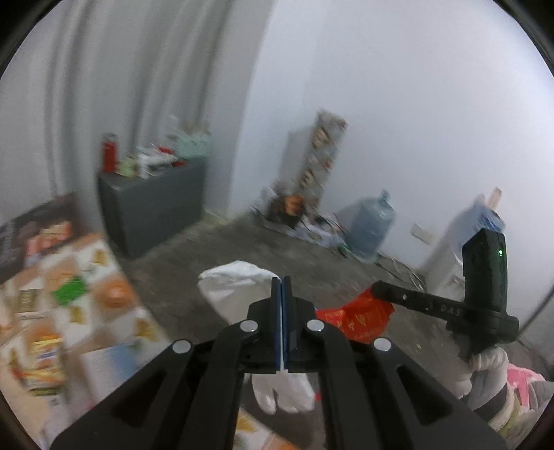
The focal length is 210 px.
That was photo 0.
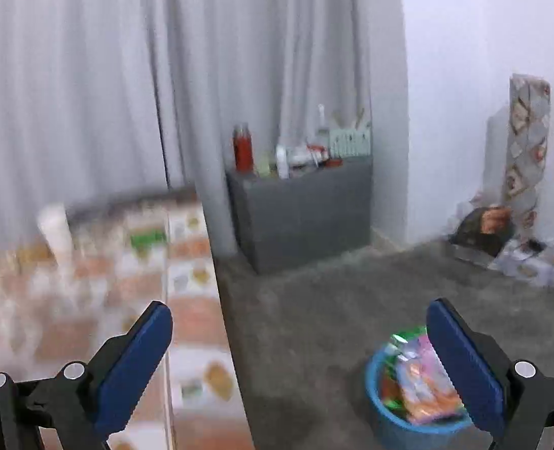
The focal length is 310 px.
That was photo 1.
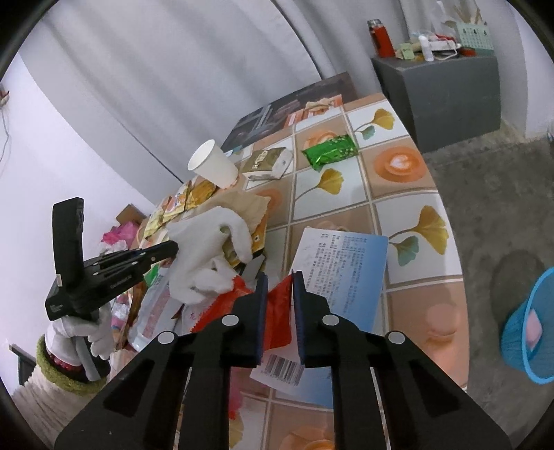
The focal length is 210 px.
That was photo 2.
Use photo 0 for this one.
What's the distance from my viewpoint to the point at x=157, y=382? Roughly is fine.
5 cm
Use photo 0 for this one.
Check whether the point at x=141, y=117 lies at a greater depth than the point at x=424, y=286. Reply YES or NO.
NO
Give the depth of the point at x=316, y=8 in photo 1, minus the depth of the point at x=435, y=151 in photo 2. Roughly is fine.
50 cm
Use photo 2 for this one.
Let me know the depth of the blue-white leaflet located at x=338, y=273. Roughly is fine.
14 cm
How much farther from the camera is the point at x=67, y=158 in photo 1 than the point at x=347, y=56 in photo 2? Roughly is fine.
39 cm
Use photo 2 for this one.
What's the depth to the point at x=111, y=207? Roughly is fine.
103 cm
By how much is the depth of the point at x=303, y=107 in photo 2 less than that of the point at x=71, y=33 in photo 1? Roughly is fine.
31 cm
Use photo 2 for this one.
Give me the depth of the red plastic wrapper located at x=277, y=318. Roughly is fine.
12 cm
